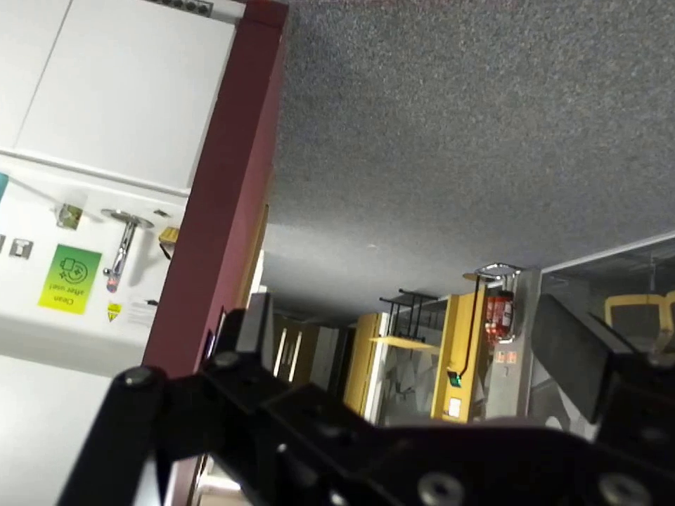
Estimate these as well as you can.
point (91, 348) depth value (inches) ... 93.1
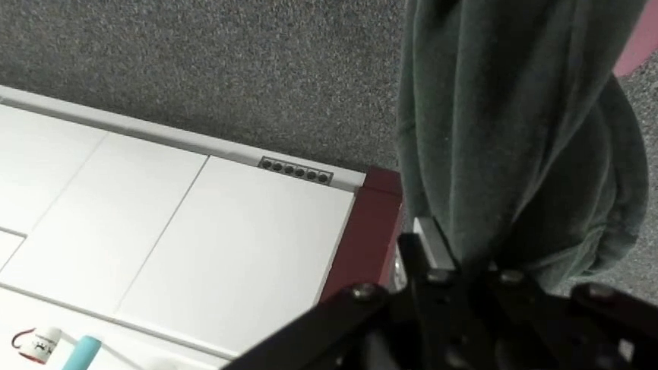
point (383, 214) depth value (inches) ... 78.9
